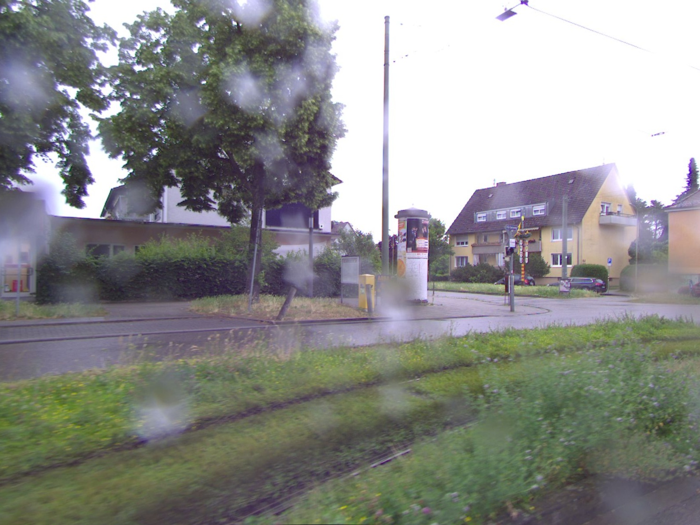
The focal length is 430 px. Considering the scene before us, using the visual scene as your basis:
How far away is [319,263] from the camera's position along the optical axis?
21652 mm

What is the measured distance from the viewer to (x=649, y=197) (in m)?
77.7

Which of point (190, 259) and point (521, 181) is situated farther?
point (521, 181)

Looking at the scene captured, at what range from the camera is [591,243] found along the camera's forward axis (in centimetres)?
4812

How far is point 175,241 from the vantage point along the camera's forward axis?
73.7 ft

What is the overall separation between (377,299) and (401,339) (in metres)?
10.7

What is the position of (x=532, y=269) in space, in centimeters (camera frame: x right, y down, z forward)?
(1882, 71, 4569)

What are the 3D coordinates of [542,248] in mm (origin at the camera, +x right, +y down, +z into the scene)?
(21783, -1501, 50251)

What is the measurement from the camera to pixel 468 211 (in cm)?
6159

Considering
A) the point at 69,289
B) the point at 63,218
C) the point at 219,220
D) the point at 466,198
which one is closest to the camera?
the point at 69,289

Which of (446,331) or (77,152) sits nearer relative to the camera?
(446,331)

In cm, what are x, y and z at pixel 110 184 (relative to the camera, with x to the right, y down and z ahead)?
(-1497, -466, 2614)

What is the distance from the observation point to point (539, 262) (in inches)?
1802

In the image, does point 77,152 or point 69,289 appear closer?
point 77,152

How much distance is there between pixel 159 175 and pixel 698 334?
15622 mm

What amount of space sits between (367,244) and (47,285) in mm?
15072

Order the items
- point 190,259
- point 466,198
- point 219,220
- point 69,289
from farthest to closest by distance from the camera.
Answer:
point 466,198 > point 219,220 > point 190,259 > point 69,289

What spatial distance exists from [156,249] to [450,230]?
159 feet

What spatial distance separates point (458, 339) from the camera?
8.04m

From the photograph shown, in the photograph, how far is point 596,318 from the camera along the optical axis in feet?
36.4

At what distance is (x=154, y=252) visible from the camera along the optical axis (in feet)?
61.8

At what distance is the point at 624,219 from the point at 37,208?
53.9m

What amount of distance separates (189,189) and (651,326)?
14.1 m
